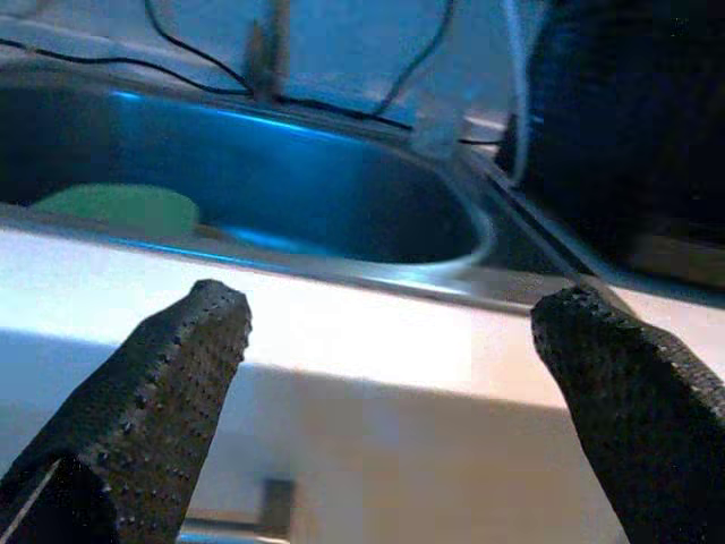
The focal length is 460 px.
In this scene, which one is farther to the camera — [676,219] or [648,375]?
[676,219]

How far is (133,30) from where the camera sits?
23.42 inches

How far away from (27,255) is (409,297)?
17.5 centimetres

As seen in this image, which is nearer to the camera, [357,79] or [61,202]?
[61,202]

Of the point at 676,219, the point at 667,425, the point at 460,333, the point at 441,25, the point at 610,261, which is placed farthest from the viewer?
the point at 441,25

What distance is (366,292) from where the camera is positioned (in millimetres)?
230

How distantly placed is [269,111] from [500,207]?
0.322 meters

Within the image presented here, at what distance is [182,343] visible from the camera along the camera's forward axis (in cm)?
7.2

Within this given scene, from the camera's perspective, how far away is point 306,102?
63.8cm

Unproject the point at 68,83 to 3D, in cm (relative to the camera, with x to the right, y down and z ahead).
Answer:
(-33.3, -20.8, 51.2)

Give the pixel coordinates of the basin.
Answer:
(339, 193)

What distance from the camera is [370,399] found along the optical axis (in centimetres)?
17.6

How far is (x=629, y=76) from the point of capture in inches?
13.45

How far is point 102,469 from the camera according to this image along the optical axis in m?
0.053

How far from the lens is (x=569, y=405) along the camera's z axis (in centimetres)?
9.1

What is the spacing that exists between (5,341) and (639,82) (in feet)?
1.326

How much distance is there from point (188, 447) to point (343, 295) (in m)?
0.153

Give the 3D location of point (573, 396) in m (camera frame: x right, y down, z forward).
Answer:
(0.042, 0.025, 0.089)
